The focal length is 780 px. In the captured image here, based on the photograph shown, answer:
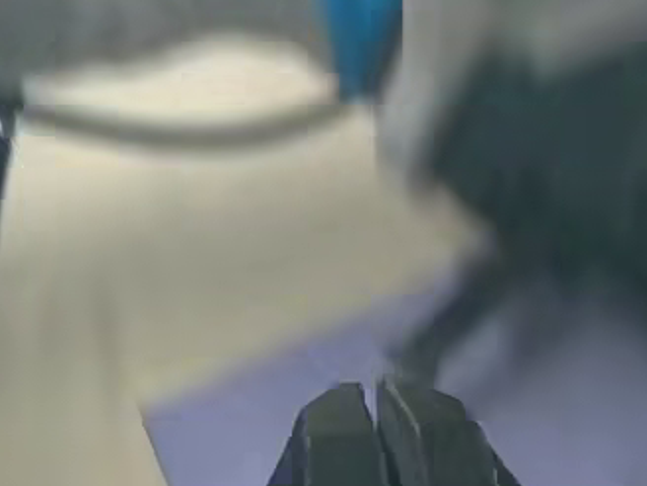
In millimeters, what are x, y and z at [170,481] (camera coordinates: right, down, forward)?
(-38, 60, 187)

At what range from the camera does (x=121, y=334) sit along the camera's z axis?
0.237 meters

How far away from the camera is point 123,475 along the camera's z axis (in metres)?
0.195

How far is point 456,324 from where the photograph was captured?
0.151 m

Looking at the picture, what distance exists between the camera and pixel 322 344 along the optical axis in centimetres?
20.1

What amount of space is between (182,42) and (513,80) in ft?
0.302

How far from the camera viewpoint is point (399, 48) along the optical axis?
0.137m

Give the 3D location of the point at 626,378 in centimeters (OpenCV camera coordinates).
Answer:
(6.3, 2.8, 15.9)

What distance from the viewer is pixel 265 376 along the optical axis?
0.201m

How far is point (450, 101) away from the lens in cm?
13.3

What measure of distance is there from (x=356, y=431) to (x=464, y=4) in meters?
0.076

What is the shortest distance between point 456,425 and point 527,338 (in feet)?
0.341

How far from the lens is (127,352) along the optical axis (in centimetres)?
23.0

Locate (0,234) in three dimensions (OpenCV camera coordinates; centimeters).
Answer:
(-13.9, -0.4, 33.0)

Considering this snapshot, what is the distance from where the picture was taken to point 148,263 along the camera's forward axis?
0.257 m
